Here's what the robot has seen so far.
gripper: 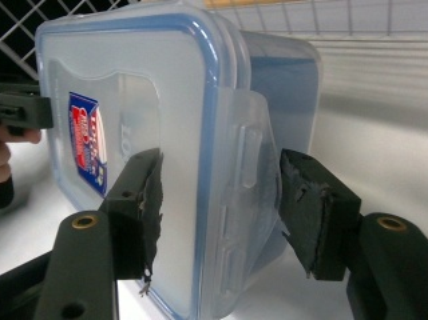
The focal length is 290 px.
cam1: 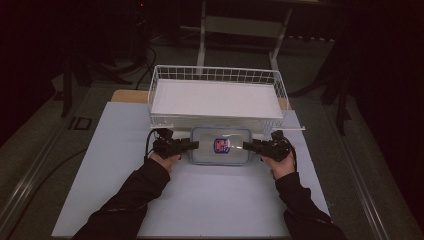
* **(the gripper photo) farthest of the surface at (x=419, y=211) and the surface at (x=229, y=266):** surface at (x=419, y=211)
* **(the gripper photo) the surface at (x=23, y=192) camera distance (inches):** 12.9
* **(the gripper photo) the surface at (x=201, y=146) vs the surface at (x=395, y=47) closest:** surface at (x=201, y=146)
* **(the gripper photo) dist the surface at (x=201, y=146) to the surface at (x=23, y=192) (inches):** 13.3
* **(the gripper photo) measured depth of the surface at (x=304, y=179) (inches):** 3.3
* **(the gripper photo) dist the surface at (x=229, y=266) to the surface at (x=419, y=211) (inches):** 4.1
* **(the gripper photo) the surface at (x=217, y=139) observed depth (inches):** 3.0
